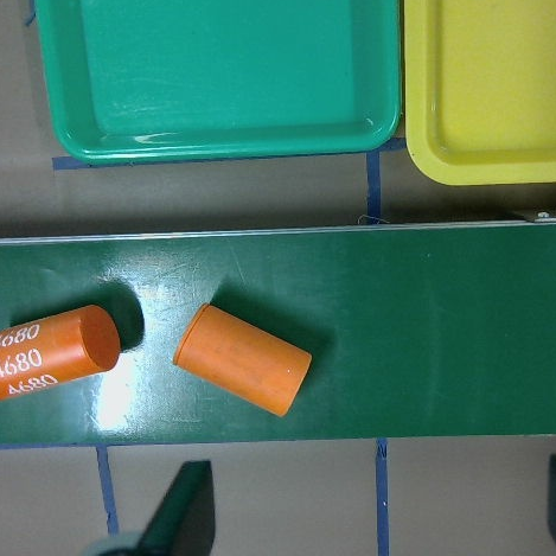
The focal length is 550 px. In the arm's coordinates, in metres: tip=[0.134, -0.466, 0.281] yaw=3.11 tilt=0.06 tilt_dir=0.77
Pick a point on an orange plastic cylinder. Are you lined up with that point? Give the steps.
Orange plastic cylinder: pixel (38, 355)
Going straight down, the gripper lands at: (367, 307)
Gap right in the image ≈ -0.214 m
Gap up in the image ≈ -0.023 m
Image right, in the arm's axes = (cos(yaw), sin(yaw)) = (cos(3.11), sin(3.11)) = (-1.000, 0.032)
Image up, in the arm's axes = (-sin(yaw), cos(yaw)) = (-0.032, -1.000)
Move = gap right × image right + gap up × image up = -0.214 × (-1.000, 0.032) + (-0.023) × (-0.032, -1.000) = (0.215, 0.016) m
Goal = tip + move = (0.134, -0.466) + (0.215, 0.016) = (0.349, -0.450) m
Distance to move = √(0.215² + 0.016²) = 0.216 m
Lined up (within 0.02 m)? 0.216 ≥ 0.02, so no
